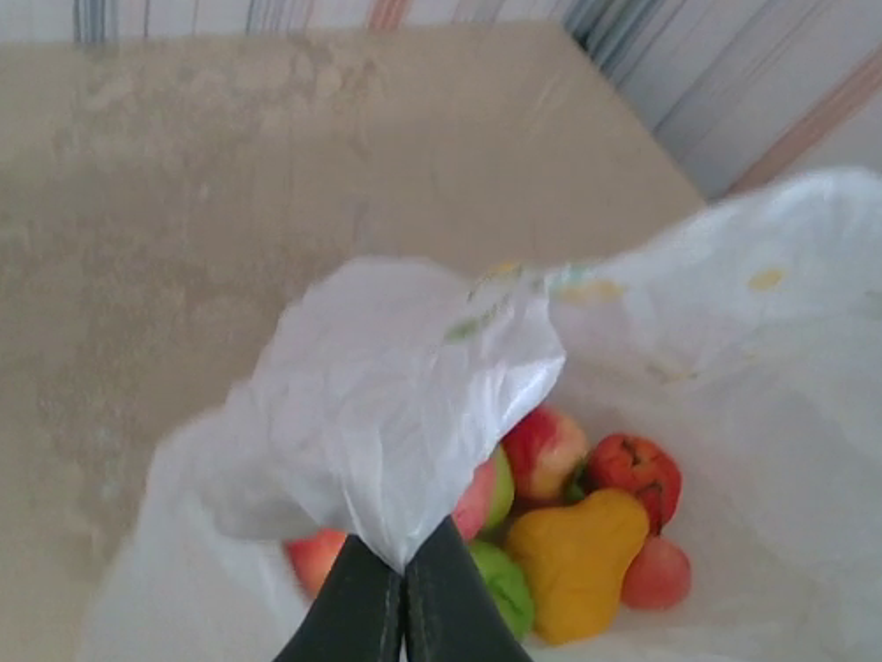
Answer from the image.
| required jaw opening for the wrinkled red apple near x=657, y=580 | 3 centimeters |
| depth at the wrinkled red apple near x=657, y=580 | 34 centimeters |
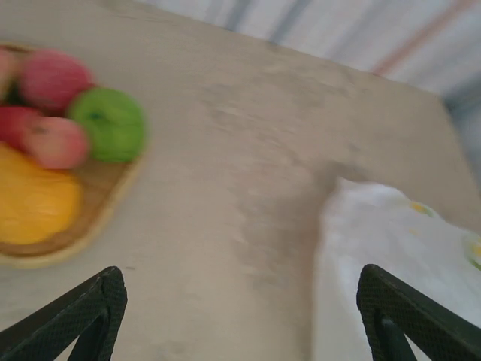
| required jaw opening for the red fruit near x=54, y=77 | 6 centimeters |
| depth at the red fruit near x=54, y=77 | 26 centimeters |
